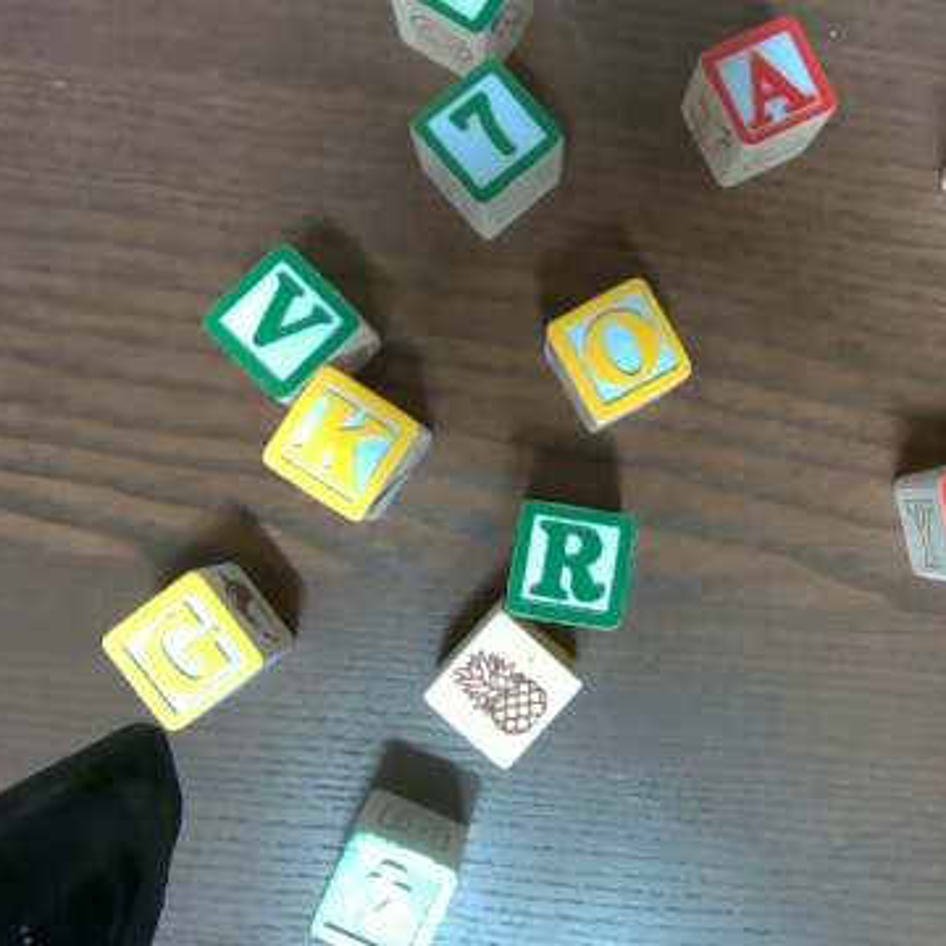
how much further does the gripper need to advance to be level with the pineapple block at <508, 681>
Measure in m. approx. 0.102 meters
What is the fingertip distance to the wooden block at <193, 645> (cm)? approx. 15.4 centimeters
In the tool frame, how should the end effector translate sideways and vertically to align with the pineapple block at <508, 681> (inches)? 0.7 inches left, then 2.8 inches down
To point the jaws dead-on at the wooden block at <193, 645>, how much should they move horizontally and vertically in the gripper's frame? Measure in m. 0.097 meters left, then 0.061 meters down
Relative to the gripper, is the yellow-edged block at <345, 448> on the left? yes
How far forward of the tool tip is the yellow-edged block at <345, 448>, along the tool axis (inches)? approx. 5.0 inches
